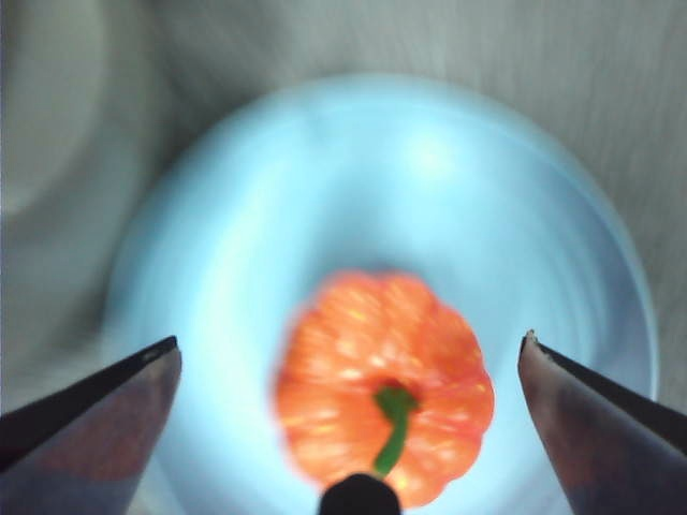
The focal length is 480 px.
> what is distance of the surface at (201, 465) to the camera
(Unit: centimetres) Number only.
19.8
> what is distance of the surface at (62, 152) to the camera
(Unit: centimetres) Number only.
14.1
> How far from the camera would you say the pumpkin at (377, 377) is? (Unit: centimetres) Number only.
15.0
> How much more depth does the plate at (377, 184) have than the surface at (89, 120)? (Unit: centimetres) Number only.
6.8
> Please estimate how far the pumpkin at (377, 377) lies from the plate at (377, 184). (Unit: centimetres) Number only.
9.5
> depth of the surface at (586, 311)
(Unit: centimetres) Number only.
19.9
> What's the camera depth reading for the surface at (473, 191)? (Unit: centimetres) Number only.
20.9
